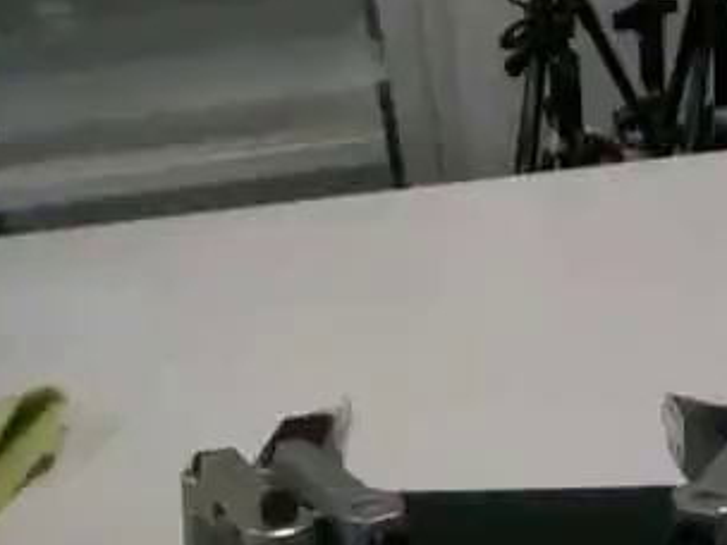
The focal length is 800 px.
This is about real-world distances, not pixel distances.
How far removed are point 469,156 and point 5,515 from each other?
4.536 ft

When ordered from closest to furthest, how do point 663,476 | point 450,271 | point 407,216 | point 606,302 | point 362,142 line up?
point 663,476, point 606,302, point 450,271, point 407,216, point 362,142

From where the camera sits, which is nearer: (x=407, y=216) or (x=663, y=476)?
(x=663, y=476)

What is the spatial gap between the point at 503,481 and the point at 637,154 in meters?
1.003

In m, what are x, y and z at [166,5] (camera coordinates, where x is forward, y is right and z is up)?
(1.512, -0.353, 0.488)

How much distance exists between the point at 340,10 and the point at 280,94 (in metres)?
0.195

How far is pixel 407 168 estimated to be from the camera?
1067 millimetres

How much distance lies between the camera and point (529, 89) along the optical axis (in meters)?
1.216

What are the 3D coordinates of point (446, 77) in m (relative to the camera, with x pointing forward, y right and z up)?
(1.610, 0.172, 0.399)

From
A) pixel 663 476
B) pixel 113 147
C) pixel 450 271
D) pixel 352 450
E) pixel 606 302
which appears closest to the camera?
pixel 663 476

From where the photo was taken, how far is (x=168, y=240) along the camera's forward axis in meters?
0.706

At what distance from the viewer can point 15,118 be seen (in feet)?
5.380

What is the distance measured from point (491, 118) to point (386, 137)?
0.556 metres

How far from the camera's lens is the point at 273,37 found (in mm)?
1499

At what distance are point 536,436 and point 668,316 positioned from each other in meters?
0.122

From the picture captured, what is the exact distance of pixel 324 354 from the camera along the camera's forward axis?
46.0 centimetres

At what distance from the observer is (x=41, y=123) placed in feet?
5.358

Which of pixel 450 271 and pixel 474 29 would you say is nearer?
pixel 450 271

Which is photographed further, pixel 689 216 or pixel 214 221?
pixel 214 221

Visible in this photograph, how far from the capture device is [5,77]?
1614 mm

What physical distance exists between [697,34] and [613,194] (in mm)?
720

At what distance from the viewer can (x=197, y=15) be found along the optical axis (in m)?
1.510

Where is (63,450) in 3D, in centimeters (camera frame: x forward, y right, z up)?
(42.2, -14.5, -8.8)
